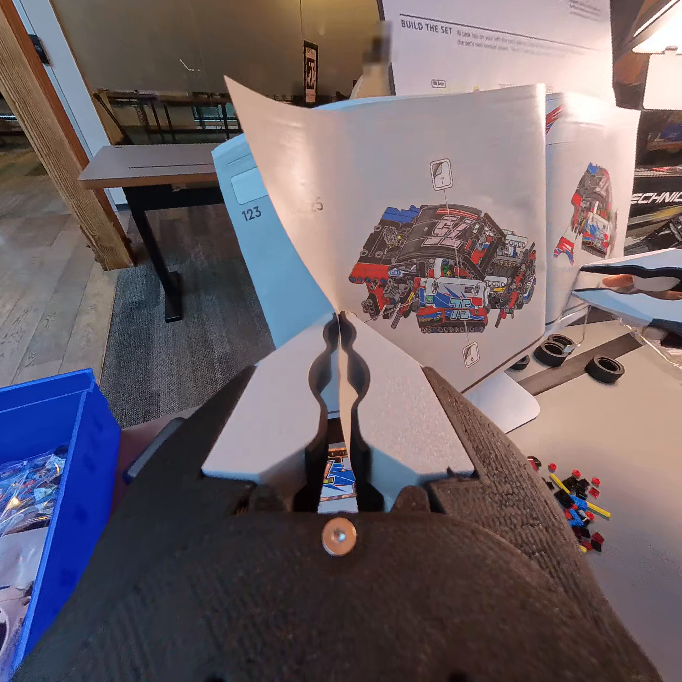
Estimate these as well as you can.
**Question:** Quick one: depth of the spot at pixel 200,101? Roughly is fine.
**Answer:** 270 centimetres

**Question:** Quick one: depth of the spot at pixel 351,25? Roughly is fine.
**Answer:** 277 centimetres

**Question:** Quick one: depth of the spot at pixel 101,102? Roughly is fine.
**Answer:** 246 centimetres

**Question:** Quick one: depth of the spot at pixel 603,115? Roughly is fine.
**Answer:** 26 centimetres

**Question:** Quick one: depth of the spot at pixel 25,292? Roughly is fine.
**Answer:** 175 centimetres

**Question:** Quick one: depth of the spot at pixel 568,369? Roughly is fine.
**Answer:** 47 centimetres

